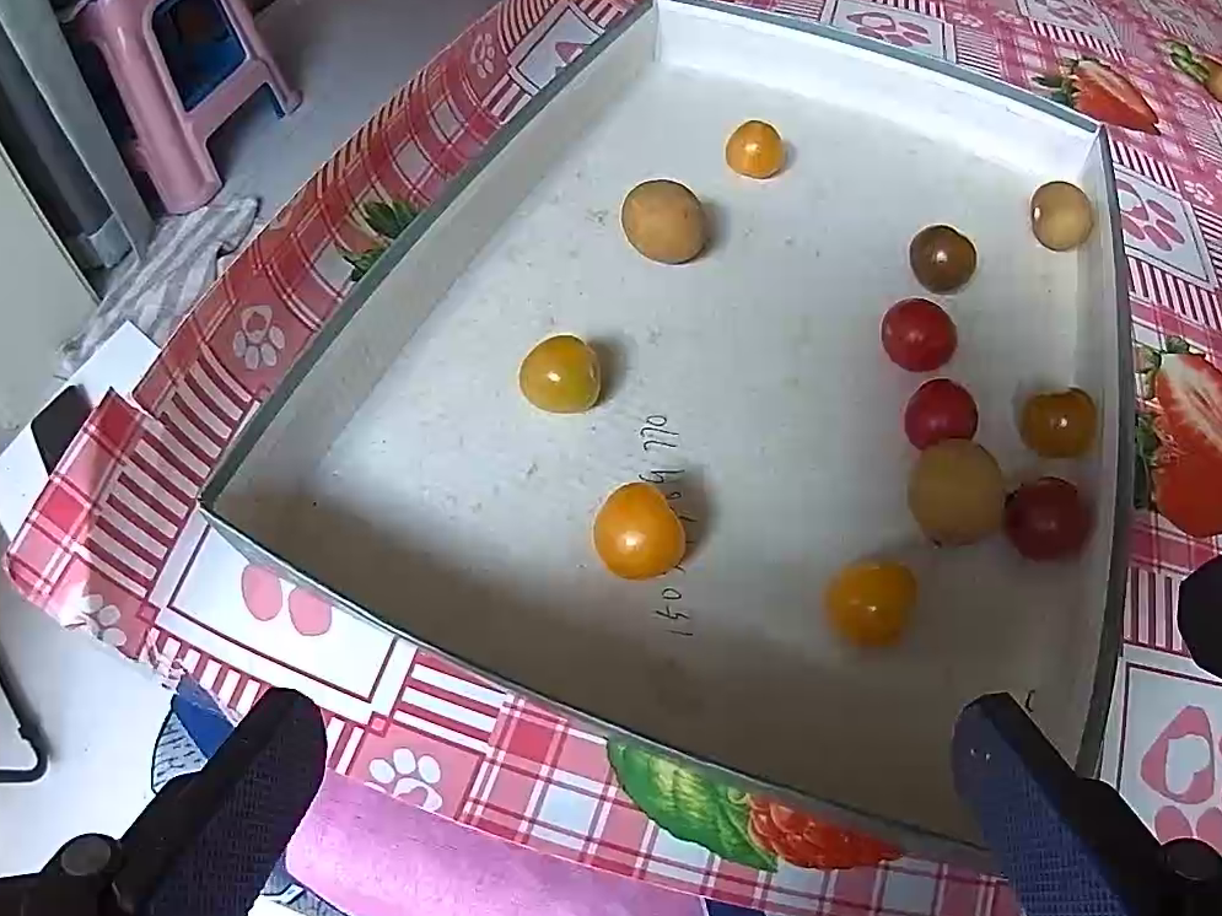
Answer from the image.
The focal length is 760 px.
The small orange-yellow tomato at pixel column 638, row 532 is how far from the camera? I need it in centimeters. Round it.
17 centimeters
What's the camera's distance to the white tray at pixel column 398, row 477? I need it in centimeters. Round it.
20 centimeters
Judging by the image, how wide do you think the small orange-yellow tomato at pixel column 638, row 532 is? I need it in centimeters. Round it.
2 centimeters
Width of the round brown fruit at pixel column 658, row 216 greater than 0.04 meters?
no
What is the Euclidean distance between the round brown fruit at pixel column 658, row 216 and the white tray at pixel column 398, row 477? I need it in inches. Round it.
4 inches
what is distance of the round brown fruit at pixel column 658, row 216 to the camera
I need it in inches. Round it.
9 inches
